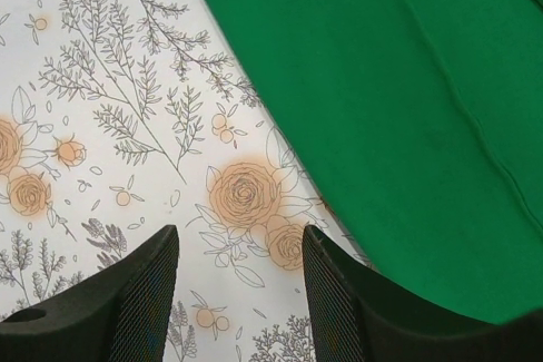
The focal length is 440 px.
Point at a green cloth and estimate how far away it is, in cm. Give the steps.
Location: (432, 97)
Endpoints: (299, 156), (539, 5)
Apparent span = √((539 − 299)² + (156 − 5)²) = 284 px
True span ≈ 16.3 cm
Distance from the camera = focal length × true span ÷ apparent span = 440 × 16.3 ÷ 284 = 25.3 cm
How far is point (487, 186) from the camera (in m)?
0.242
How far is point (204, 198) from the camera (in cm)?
26.8
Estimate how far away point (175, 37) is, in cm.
27.8
